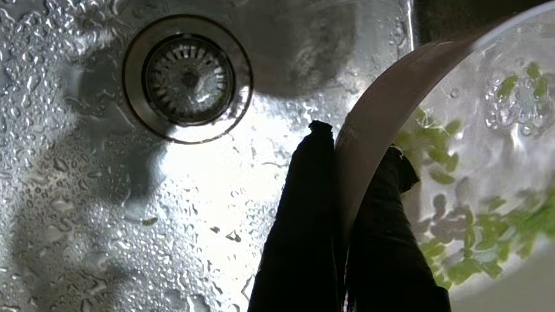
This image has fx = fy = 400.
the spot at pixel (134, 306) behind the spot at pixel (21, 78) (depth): 0.074 m
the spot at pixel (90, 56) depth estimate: 0.351 m
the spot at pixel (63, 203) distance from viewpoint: 0.377 m
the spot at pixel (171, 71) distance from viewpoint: 0.373 m
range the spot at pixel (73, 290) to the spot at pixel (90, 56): 0.227 m
